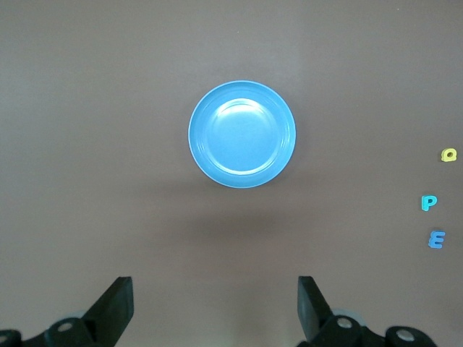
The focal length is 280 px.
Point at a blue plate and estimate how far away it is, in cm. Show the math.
Position in the image: (241, 130)
Edges: (242, 80), (242, 187)
Apparent size = 187 - 80 = 107 px
Real size ~ 19.5 cm
Depth = focal length * real size / apparent size = 280 * 19.5 / 107 = 51.0 cm
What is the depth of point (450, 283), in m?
0.596
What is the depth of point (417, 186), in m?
0.555
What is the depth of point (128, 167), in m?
0.549
